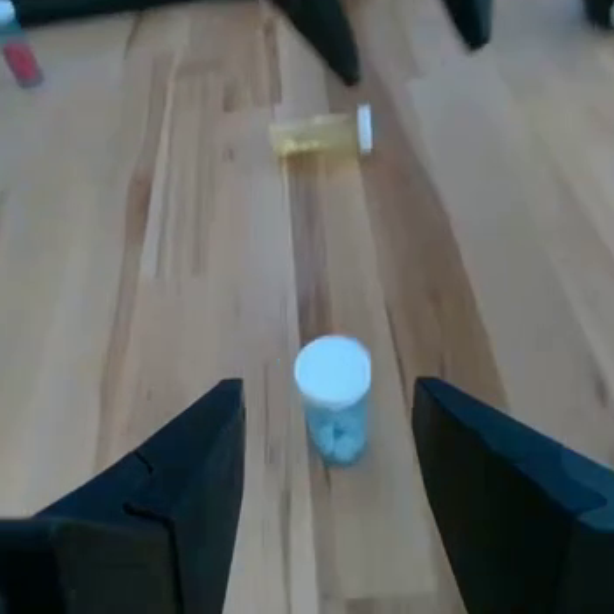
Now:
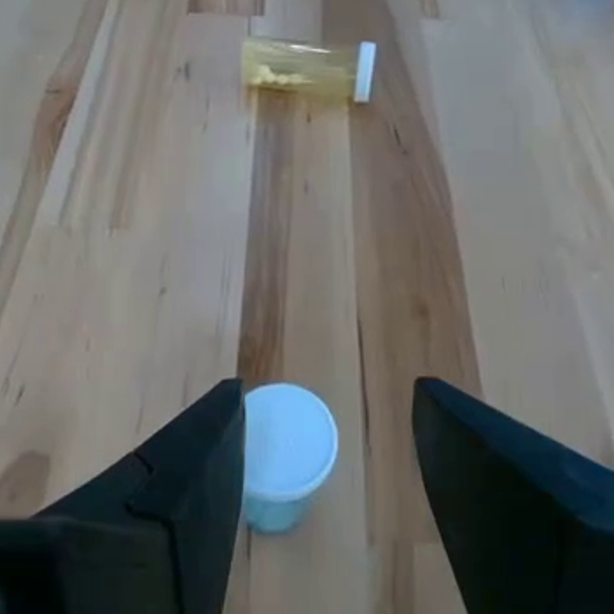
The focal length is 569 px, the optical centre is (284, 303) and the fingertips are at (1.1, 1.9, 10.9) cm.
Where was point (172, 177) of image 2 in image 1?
[232, 232]
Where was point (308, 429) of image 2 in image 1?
[351, 364]
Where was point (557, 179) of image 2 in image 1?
[531, 179]
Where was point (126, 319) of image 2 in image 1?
[215, 332]
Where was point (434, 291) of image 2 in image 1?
[443, 282]
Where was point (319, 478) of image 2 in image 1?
[365, 387]
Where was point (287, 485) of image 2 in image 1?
[342, 395]
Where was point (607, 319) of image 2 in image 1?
[587, 281]
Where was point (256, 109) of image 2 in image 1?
[287, 173]
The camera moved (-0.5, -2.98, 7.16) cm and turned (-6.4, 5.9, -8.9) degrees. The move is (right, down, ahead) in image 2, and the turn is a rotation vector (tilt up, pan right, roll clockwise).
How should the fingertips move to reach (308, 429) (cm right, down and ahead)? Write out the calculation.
Match in image 1: (351, 364)
Lens distortion: small
Without the rotation = (351, 364) rotated by (6.4, -5.9, 8.9) degrees = (287, 305)
Disparity in y = 305 - 429 = -124 px
Pixels from centre = 305 - 303 = 2 px
Depth = (focal length * move down - pixels from centre * move ahead) / disparity = (569 * (-2.98) - 2 * 7.16) / (-124) = (-1695.62 - 14.32) / (-124) = -1709.94 / (-124) = 13.8 cm
Right of the camera = (x - centre x) * depth / focal length = (308 - 284) * 13.8 / 569 = 0.6 cm
Down from the camera = (y - centre y) * depth / focal length = (429 - 303) * 13.8 / 569 = 3.1 cm
Offset = (right, down, depth) - fingertips = (0.6, 3.1, 13.8) - (1.1, 1.9, 10.9) = (-0.5, 1.2, 2.9) cm
If I closed now, would that point be between the fingertips? no
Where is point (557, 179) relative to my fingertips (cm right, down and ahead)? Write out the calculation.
Match in image 1: (531, 179)
Lens distortion: small
Without the rotation = (531, 179) rotated by (6.4, -5.9, 8.9) degrees = (490, 152)
Disparity in x = 490 - 557 = -67 px
Pixels from centre = 490 - 284 = 206 px
Depth = (focal length * move right - pixels from centre * move ahead) / disparity = (569 * (-0.5) - 206 * 7.16) / (-67) = (-284.5 - 1474.96) / (-67) = -1759.46 / (-67) = 26.3 cm
Right of the camera = (x - centre x) * depth / focal length = (557 - 284) * 26.3 / 569 = 12.6 cm
Down from the camera = (y - centre y) * depth / focal length = (179 - 303) * 26.3 / 569 = -5.7 cm
Offset = (right, down, depth) - fingertips = (12.6, -5.7, 26.3) - (1.1, 1.9, 10.9) = (11.5, -7.6, 15.4) cm
If I closed now, would that point be between the fingertips? no
